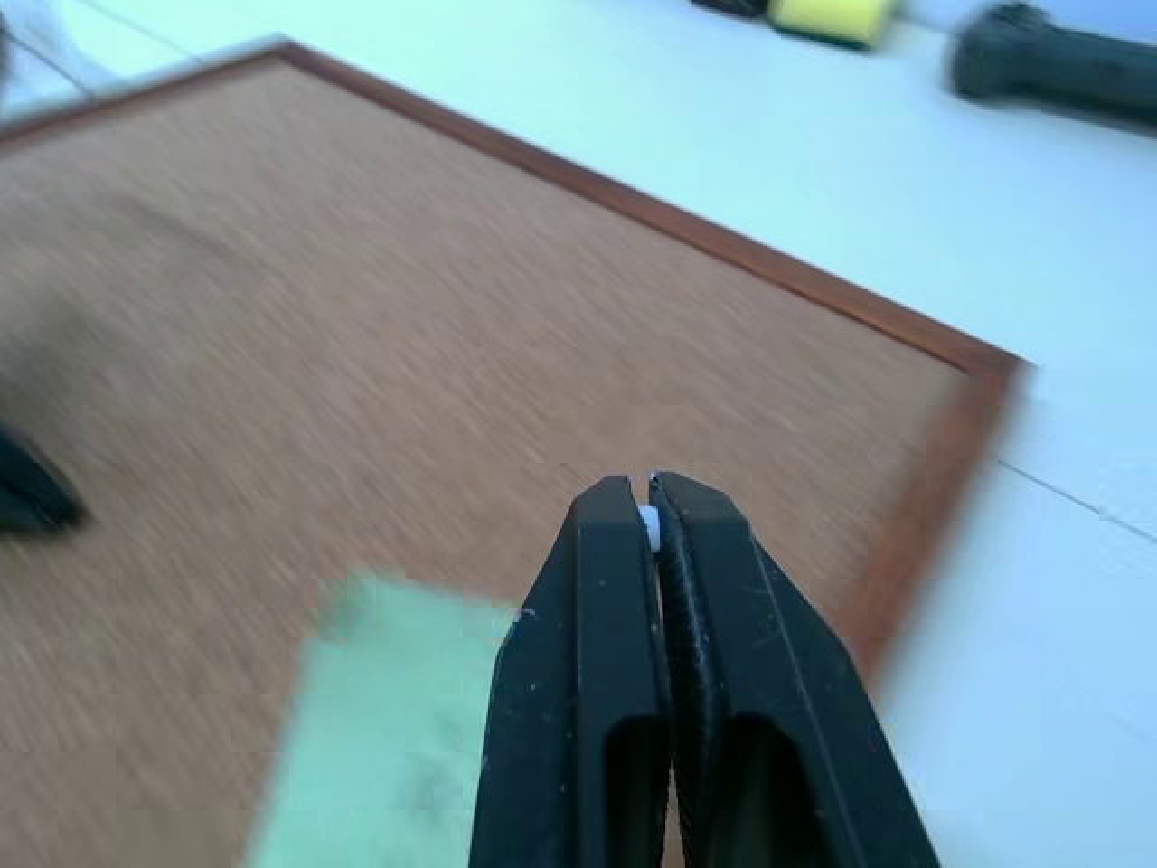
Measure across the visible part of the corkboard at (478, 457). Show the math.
True size ≈ 25.7 cm
Opposite edges: (53, 457), (978, 457)
Size in the image = 978 - 53 = 925 px
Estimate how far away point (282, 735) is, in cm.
14.5
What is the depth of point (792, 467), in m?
0.20
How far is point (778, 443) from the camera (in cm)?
20.8
